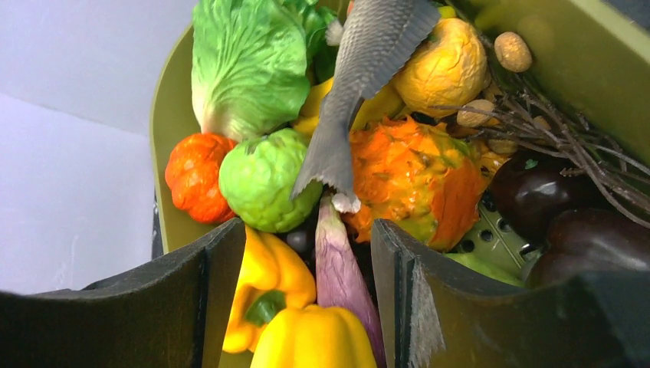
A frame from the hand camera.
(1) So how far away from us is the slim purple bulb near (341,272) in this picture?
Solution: Roughly 21.0 cm.
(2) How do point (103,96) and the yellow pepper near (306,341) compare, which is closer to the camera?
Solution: The closer one is the yellow pepper near (306,341).
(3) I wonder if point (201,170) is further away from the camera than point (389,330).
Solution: Yes.
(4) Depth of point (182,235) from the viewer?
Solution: Estimated at 26.4 cm.
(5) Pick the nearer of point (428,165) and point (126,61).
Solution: That would be point (428,165).
